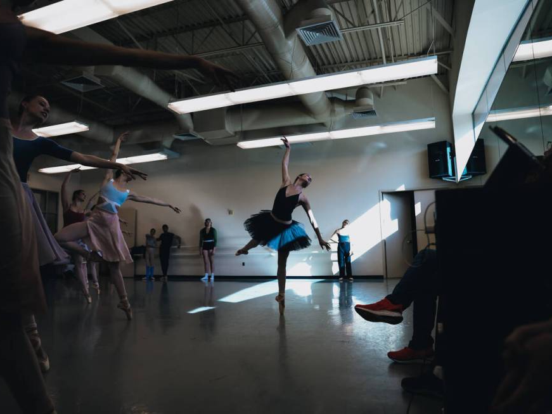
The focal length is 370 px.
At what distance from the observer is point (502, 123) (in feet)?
14.4

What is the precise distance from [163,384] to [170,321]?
1800 mm

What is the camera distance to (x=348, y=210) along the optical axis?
9.78 m

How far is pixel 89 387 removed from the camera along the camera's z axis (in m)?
1.77

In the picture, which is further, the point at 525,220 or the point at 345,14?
the point at 345,14

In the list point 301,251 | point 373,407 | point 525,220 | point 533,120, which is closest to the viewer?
point 525,220

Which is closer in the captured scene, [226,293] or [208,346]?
[208,346]

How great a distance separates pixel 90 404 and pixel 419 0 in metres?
6.64

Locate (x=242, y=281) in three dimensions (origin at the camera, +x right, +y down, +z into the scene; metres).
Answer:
(-0.86, 1.90, 9.50)

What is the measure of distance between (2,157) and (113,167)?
0.63 meters

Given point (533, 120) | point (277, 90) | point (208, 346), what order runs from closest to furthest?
point (208, 346) < point (533, 120) < point (277, 90)

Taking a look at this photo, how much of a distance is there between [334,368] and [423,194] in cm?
805

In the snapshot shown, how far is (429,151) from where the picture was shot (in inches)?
347

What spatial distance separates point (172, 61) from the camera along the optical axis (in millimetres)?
1137

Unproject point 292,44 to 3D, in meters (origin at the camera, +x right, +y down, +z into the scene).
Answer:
(0.25, -2.47, 5.65)

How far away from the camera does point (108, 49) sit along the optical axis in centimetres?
107

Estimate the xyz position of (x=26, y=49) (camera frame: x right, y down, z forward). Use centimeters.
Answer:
(-69, -43, 101)

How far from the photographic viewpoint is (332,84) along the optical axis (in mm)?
5297

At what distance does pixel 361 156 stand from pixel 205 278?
209 inches

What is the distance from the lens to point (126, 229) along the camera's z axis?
37.8ft

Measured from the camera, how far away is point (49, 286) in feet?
24.7

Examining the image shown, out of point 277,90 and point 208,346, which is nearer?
point 208,346

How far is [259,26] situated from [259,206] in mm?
6106
